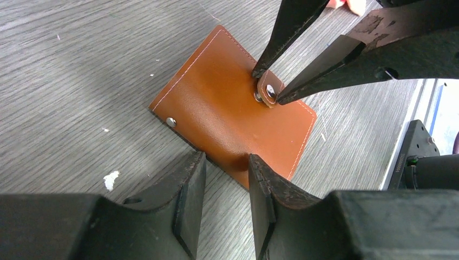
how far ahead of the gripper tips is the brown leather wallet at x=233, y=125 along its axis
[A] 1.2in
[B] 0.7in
[B]
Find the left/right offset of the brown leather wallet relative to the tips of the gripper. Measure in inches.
right by 0.2in
